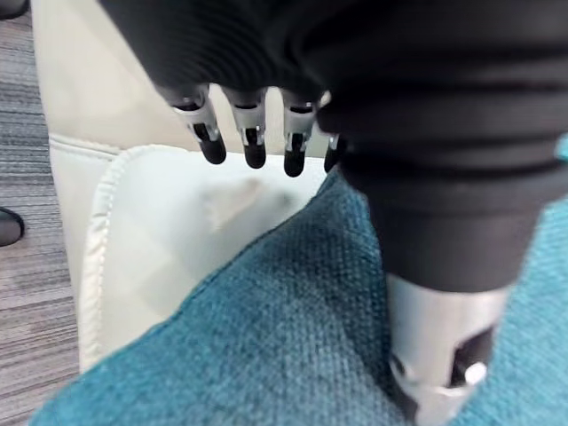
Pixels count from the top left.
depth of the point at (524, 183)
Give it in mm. 41 millimetres
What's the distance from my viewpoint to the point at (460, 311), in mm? 53 millimetres
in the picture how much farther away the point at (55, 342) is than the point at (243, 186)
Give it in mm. 333 millimetres
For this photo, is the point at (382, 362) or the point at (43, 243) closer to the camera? the point at (382, 362)
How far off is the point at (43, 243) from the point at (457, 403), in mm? 592 millimetres
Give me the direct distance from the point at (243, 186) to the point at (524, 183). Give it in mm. 146 millimetres
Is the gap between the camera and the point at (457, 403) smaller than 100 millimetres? yes
